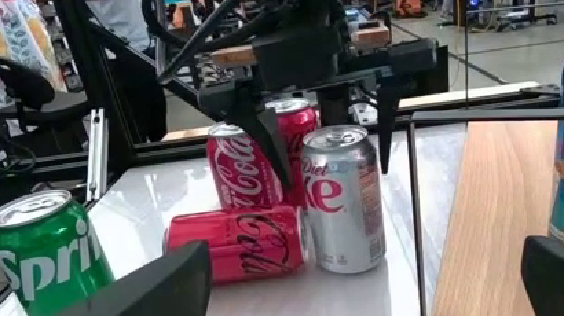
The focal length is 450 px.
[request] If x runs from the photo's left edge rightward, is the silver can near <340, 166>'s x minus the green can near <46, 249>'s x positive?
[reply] Yes.
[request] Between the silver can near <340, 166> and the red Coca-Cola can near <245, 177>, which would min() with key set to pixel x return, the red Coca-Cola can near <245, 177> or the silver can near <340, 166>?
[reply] The red Coca-Cola can.
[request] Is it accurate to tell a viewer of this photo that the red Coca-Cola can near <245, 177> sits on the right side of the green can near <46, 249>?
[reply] Yes.
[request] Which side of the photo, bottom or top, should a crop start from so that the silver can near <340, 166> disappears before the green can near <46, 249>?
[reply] Top.
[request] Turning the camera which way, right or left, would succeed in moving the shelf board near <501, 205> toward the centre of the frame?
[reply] Right.
